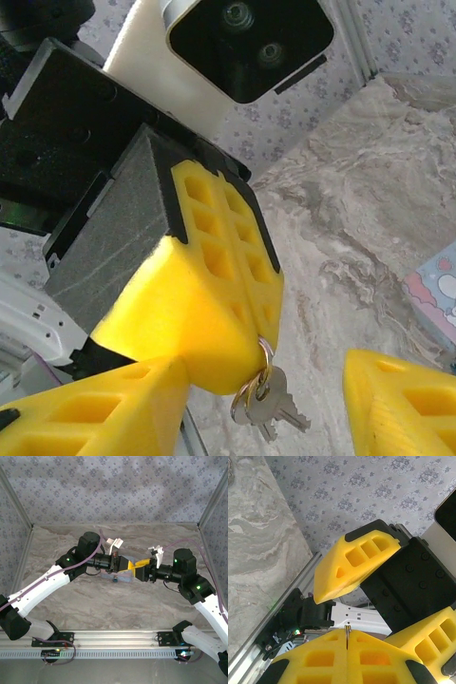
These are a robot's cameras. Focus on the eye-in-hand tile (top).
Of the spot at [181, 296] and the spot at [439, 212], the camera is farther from the spot at [439, 212].
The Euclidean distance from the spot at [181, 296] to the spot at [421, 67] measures 34 inches.
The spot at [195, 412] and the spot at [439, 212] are 17 inches apart.
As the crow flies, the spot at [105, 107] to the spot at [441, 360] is 16 inches.
